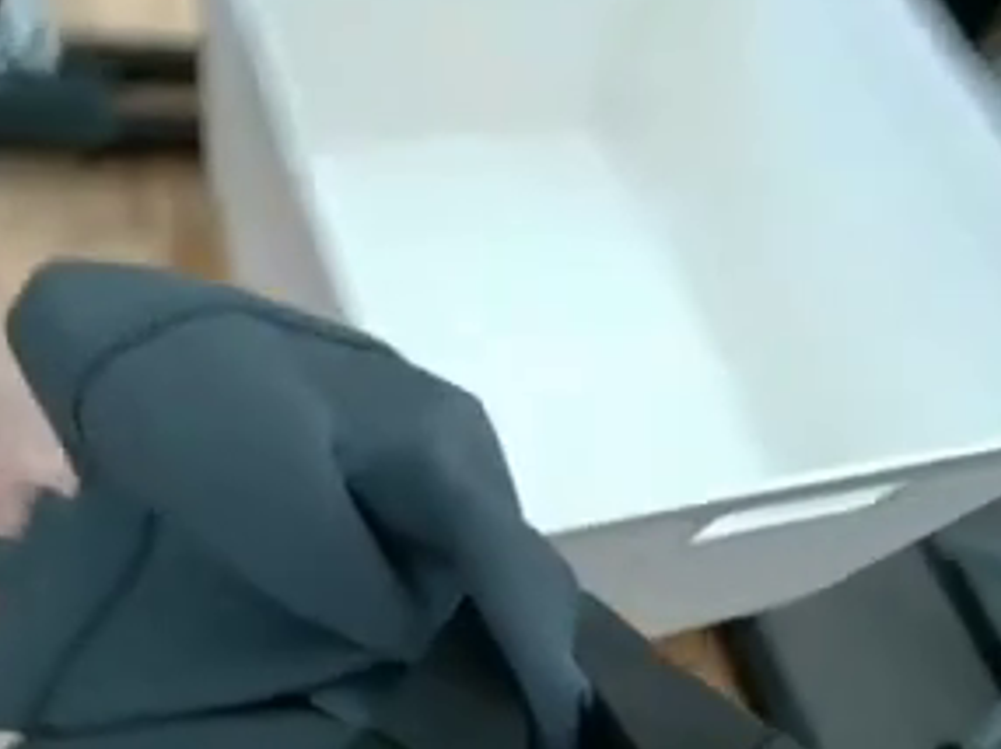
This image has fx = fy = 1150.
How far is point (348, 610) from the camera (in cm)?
9.7
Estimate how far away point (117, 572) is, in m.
0.113
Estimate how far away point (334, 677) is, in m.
0.099
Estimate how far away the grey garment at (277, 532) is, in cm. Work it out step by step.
Real span ≈ 3.6 cm
Opposite edges: (265, 703), (294, 313)
Span in the image = √((294 − 265)² + (703 − 313)²) = 391 px
Distance = focal length × real span / span in the image = 1150 × 3.6 / 391 = 10.6 cm
